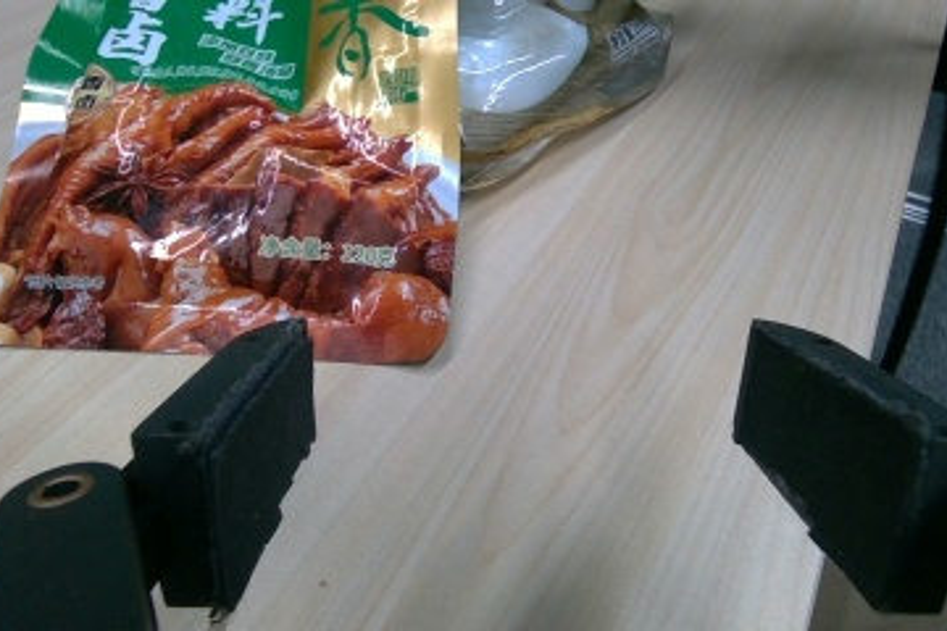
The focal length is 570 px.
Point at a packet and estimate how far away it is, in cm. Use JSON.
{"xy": [230, 203], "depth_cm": 18.7}
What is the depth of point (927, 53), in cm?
27.5
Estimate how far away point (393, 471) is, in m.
0.152
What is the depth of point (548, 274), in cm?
19.2
